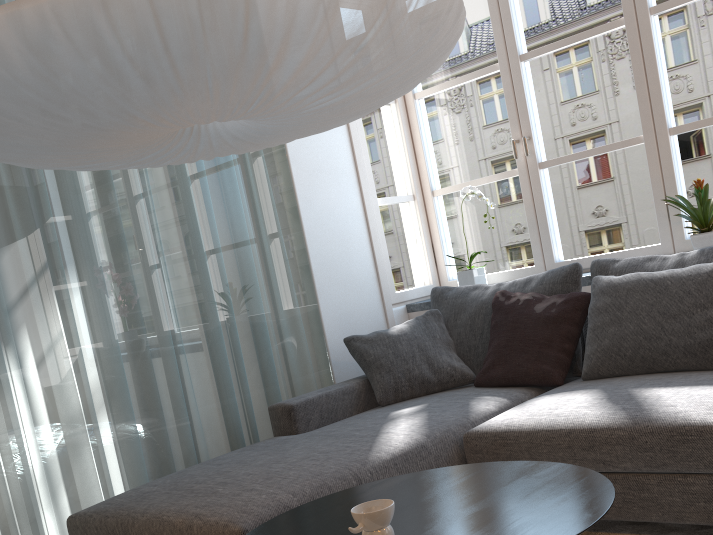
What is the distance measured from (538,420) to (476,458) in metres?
0.27

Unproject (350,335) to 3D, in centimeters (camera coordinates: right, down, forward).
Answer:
(-3, 34, 439)

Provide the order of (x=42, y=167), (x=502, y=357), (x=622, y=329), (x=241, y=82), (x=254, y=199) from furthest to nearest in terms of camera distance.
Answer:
(x=254, y=199) > (x=502, y=357) > (x=622, y=329) > (x=42, y=167) > (x=241, y=82)

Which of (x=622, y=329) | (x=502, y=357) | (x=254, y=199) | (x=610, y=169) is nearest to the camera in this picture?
(x=622, y=329)

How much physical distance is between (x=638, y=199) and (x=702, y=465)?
203 feet

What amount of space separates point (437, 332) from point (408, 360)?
0.24m

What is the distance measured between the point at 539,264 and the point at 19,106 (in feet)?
9.93

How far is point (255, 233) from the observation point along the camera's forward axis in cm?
406

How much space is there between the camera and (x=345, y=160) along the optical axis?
15.0 ft

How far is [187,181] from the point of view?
3.84 m

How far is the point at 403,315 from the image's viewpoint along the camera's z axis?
15.4ft

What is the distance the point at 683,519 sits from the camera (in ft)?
8.23

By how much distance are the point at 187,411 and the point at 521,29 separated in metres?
38.0

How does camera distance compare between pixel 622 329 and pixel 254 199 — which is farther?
pixel 254 199

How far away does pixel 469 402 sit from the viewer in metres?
3.42

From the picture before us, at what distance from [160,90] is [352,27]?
0.43m

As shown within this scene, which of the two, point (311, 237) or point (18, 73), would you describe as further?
point (311, 237)

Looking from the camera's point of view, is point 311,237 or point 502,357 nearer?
point 502,357

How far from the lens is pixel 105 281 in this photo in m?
3.48

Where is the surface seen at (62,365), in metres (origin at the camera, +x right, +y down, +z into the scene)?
(-1.08, 0.36, 3.30)

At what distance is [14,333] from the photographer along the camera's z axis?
3.19 metres

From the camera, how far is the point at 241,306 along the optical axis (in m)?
3.93

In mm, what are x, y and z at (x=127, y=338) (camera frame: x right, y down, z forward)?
(-893, 281, 3506)
